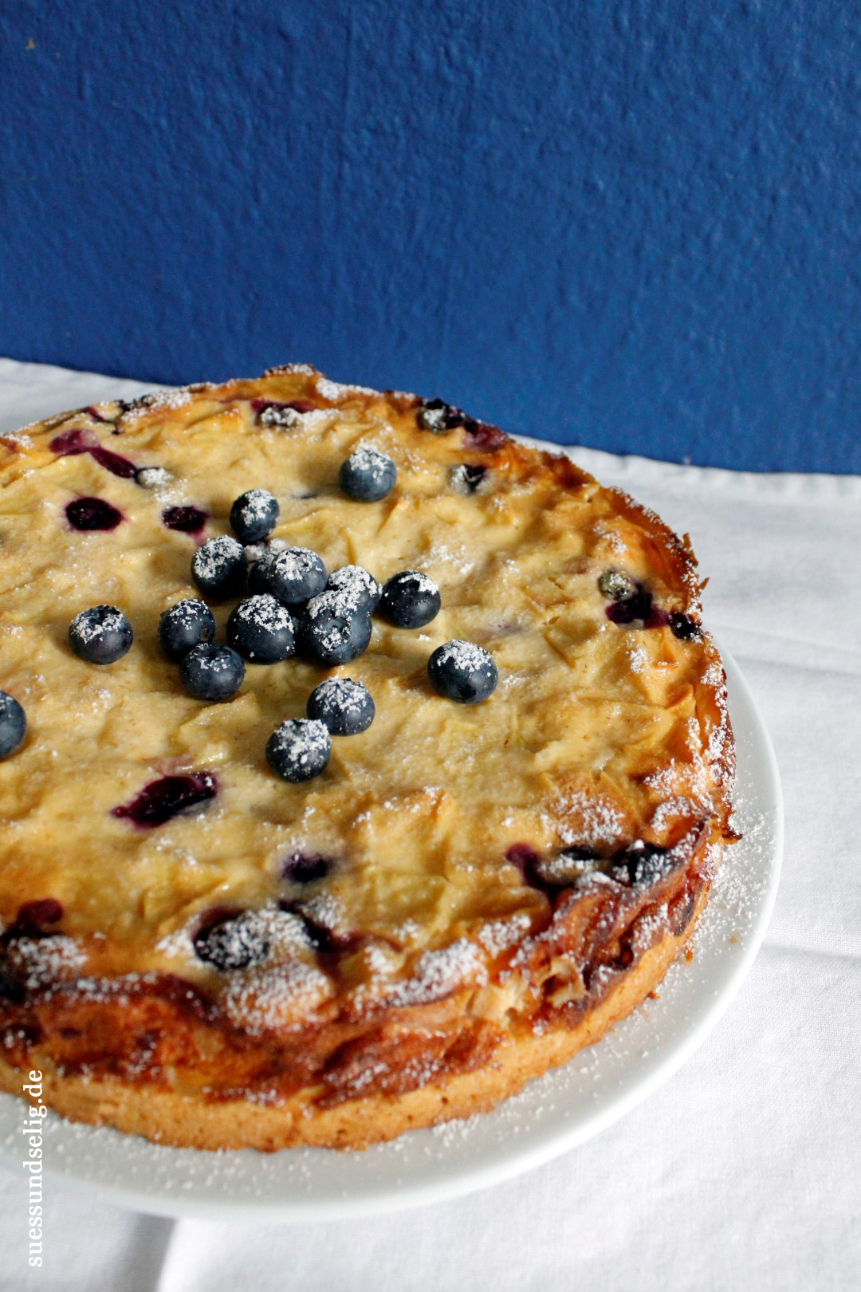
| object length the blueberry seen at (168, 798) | 3 centimeters. |
